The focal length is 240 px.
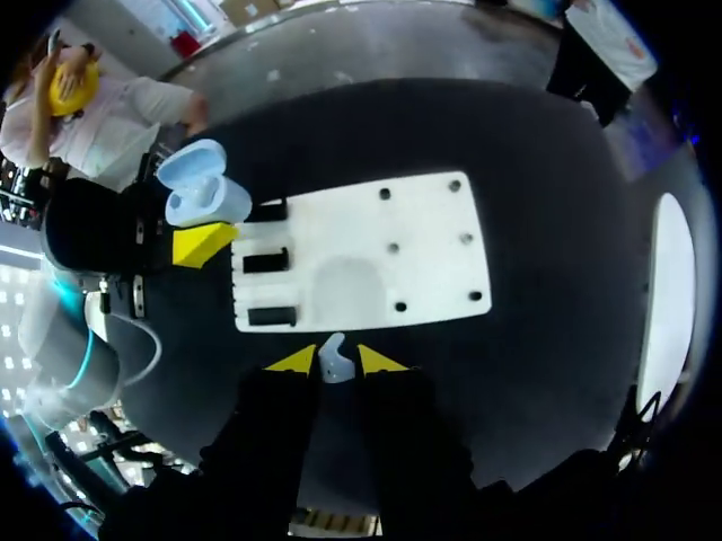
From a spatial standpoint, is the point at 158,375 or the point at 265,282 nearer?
the point at 265,282

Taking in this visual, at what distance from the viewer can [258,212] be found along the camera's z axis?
0.836 ft

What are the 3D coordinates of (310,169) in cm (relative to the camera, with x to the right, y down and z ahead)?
(-4.5, -11.5, 27.7)

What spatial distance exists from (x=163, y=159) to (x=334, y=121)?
0.316 meters

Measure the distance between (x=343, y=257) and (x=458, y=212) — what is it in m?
0.133

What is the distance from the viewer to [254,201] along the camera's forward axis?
289 mm

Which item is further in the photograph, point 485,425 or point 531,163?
point 531,163

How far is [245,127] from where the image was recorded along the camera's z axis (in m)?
0.313

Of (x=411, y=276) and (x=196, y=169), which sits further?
(x=411, y=276)

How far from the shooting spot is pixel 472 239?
0.223 metres

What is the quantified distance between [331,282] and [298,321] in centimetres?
5.8

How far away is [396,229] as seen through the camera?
243mm

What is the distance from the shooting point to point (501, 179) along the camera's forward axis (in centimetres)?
22.9

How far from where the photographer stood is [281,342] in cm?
25.9

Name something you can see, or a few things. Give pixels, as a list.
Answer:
- earbud [336,361]

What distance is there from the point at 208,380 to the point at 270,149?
34.2cm

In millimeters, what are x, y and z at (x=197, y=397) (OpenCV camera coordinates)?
(-231, 209, 273)

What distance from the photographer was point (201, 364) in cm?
27.7
